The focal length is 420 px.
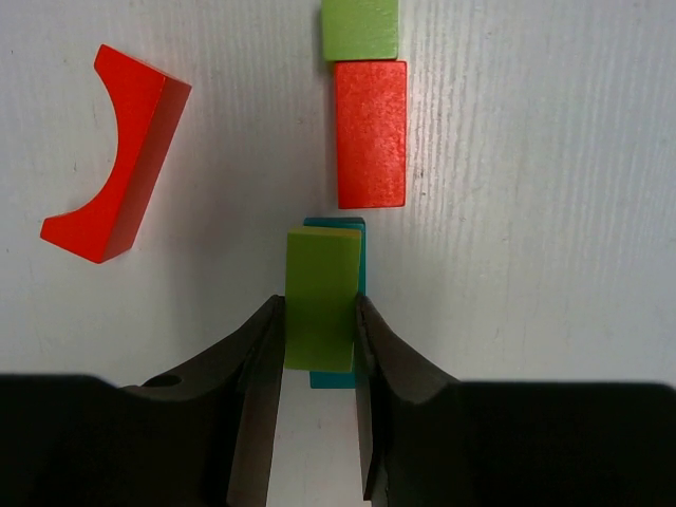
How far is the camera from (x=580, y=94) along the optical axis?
16.2 cm

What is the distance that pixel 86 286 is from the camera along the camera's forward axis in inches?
7.33

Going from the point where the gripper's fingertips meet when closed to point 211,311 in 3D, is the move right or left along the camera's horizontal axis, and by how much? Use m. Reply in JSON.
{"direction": "left", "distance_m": 0.052}

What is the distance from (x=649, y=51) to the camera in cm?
15.8

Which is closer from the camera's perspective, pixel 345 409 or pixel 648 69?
pixel 648 69

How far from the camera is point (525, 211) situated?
0.175 metres

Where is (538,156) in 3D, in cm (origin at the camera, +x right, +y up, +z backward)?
(8.2, 4.2, -16.9)

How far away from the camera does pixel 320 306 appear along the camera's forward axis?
14.2 centimetres

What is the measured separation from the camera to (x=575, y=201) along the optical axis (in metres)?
0.174

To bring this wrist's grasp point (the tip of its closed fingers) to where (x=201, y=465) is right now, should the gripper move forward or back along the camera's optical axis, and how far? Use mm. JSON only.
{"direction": "back", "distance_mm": 91}

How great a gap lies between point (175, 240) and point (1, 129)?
0.269ft

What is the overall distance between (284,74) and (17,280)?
0.151 m

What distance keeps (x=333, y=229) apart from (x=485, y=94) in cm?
8.3

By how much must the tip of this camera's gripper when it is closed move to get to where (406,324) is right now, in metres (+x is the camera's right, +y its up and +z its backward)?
(0.037, -0.013, -0.040)

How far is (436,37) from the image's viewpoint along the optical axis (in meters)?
0.158

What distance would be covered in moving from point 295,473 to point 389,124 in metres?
0.177

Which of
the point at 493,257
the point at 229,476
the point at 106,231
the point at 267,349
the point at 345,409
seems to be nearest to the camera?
the point at 229,476

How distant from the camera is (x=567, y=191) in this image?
0.173m

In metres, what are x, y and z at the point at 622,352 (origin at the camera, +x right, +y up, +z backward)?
(0.133, -0.043, -0.192)

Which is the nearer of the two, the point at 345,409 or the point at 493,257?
the point at 493,257

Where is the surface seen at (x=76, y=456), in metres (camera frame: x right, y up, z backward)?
(-0.021, -0.016, -0.033)

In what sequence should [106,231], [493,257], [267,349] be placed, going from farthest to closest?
[493,257] → [106,231] → [267,349]

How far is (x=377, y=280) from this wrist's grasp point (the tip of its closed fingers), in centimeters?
4.3

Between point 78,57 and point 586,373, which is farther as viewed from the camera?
point 586,373

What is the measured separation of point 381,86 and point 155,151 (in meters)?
0.089

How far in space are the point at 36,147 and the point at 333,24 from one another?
13.2 centimetres

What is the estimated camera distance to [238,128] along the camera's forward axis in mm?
168
